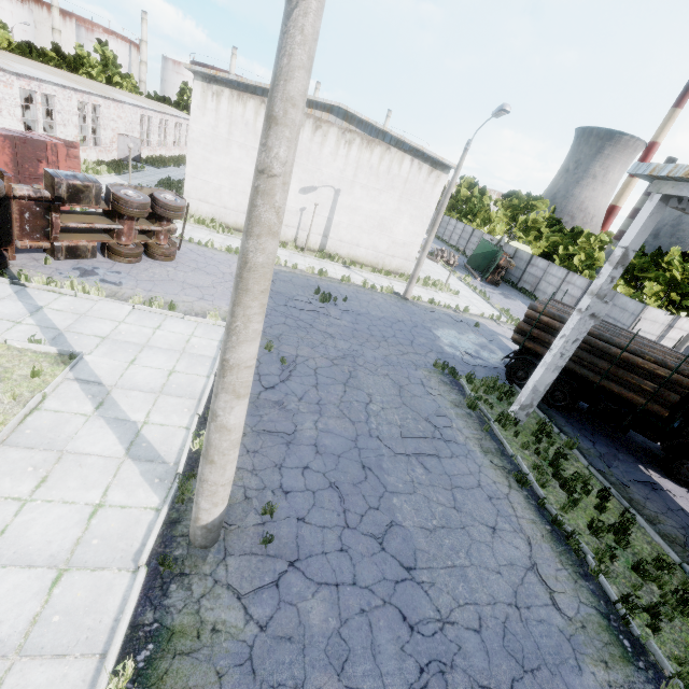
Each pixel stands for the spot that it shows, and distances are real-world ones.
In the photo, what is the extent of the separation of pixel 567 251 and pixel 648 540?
3321cm

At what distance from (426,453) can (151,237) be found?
14238mm

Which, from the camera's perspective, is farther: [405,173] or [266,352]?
[405,173]

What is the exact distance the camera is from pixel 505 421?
11539mm

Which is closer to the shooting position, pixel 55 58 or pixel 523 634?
pixel 523 634

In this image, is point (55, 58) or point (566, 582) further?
point (55, 58)

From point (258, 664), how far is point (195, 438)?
4.03 meters

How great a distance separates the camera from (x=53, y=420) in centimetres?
686

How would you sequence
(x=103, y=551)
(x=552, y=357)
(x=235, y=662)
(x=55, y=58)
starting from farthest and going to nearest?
1. (x=55, y=58)
2. (x=552, y=357)
3. (x=103, y=551)
4. (x=235, y=662)

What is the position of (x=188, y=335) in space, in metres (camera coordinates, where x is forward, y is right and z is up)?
(10.88, -4.91, 0.29)

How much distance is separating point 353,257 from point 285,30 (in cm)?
2303

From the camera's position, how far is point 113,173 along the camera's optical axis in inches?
1057

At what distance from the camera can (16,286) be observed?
1038cm

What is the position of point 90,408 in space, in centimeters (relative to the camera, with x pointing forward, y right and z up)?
(737, -542, -137)

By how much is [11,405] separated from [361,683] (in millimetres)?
7981

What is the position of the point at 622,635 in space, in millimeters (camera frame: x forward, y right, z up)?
(6520, 5267, -5511)

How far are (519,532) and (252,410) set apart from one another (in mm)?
6955

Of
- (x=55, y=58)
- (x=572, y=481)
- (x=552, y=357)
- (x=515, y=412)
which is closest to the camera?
(x=572, y=481)

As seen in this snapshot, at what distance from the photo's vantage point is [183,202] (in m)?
14.6

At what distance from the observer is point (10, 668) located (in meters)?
3.95

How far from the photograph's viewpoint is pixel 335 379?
36.8ft

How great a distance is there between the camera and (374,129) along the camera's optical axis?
2155 centimetres

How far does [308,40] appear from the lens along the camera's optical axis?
2.75 metres
